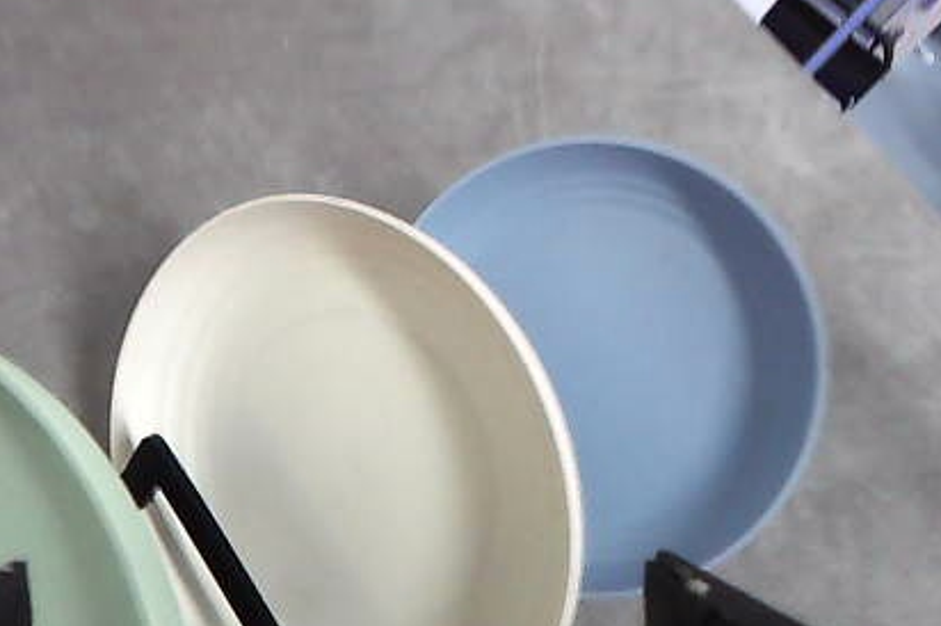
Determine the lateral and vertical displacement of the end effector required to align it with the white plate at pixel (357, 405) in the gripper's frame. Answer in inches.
Move the gripper 0.2 in to the right and 2.5 in down.
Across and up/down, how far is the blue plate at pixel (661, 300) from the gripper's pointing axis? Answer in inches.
Aligning the claw with the blue plate at pixel (661, 300) in gripper coordinates takes 5.5 in to the right and 2.1 in down.
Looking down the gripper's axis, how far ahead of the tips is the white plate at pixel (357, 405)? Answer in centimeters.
22.4 cm ahead.
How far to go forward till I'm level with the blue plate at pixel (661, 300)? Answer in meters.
I'd say 0.320 m.
